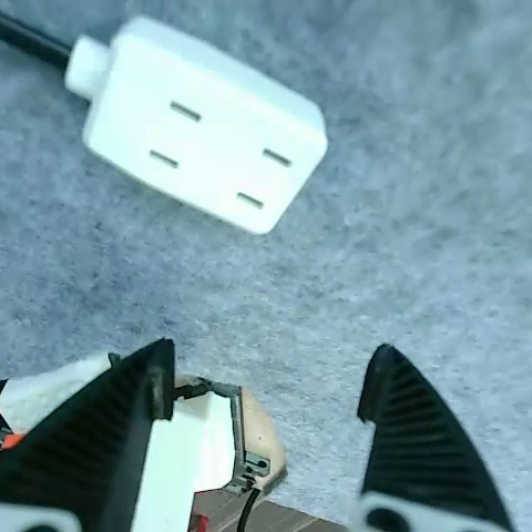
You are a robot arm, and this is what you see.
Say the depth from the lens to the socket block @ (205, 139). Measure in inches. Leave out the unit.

4.1

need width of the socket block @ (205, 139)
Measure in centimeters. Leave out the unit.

3.2

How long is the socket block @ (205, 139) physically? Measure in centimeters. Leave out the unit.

5.5

